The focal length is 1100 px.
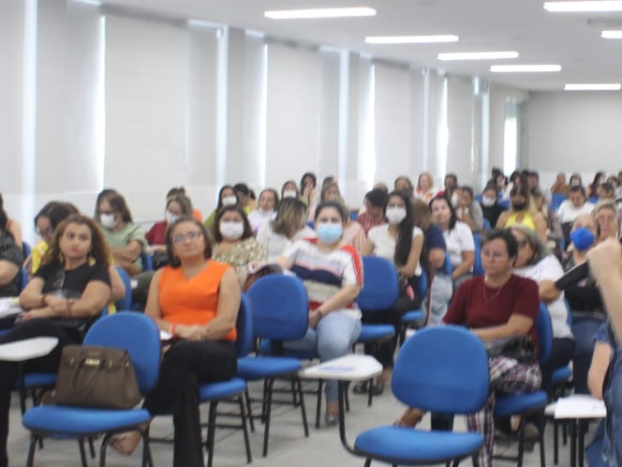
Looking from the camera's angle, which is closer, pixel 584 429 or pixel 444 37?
pixel 584 429

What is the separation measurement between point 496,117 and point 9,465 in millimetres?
20794

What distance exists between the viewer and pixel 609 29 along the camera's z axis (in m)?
13.3

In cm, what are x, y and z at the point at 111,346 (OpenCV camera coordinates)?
(-92, 52, 528)

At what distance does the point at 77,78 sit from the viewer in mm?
12238

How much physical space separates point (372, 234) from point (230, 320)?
2.95 metres

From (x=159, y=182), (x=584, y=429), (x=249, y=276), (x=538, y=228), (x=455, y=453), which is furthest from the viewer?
(x=159, y=182)

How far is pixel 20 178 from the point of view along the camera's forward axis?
11.6m

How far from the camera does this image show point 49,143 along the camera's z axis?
1185cm

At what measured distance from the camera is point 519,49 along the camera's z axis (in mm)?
16119

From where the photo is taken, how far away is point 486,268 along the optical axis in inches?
210

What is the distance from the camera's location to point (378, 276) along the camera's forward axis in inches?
295

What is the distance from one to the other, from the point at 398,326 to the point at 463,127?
15841 millimetres

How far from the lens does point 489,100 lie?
82.2ft

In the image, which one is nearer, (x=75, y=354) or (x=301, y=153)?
(x=75, y=354)

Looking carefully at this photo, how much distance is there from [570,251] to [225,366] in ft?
14.8

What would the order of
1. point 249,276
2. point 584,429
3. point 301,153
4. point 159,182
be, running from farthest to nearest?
point 301,153 > point 159,182 > point 249,276 > point 584,429

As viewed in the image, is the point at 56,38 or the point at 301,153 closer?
the point at 56,38

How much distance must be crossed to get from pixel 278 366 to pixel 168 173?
805cm

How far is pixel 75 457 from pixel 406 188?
4.58 metres

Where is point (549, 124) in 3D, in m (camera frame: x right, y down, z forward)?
(6.06, -2.77, 27.56)

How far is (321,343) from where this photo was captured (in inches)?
262

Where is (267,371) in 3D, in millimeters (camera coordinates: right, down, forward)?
(-224, 733, 5960)
